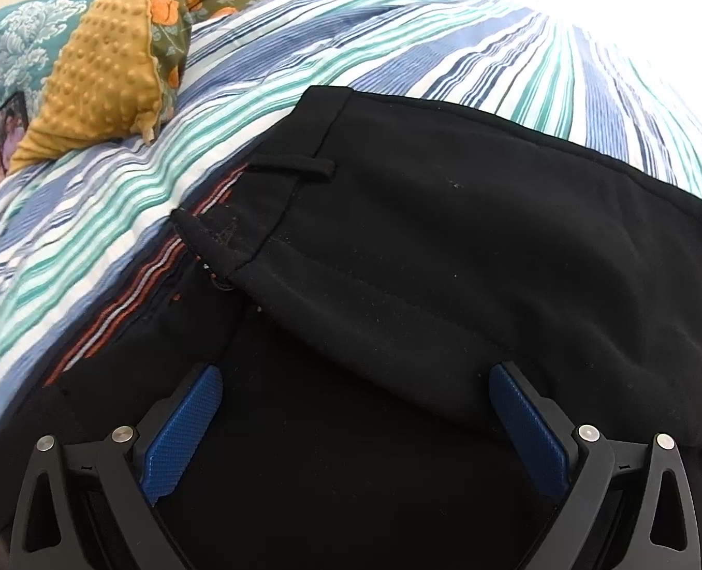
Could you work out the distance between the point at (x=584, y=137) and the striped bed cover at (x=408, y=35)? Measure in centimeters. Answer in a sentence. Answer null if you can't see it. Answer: The segment joining the point at (x=584, y=137) and the striped bed cover at (x=408, y=35) has a length of 25.5 cm.
